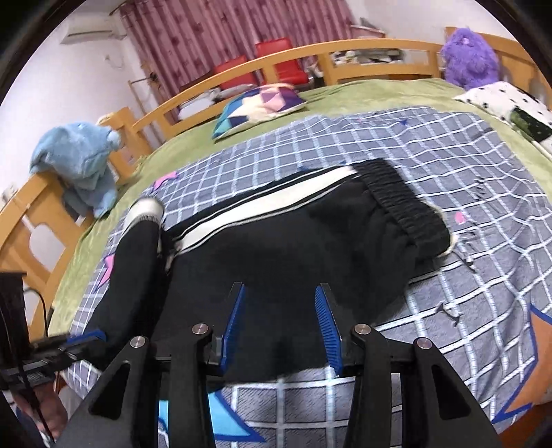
1. Point (294, 394): more than 87 mm from the lens or not? (Y/N)
Y
2. How far into the scene is point (233, 219), counting from the camera?
287 mm
3. Say whether point (259, 240) is located less than 500 mm from the camera that shot this. (Y/N)
Y
4. When you look at this picture and think about how far things are from the camera, which would you say is nearer, point (411, 173) or point (301, 158)?
point (411, 173)
5. what is distance of point (389, 243) to the camera
185 mm
6. How far is point (192, 284) from me, looking through this camera?
245 mm
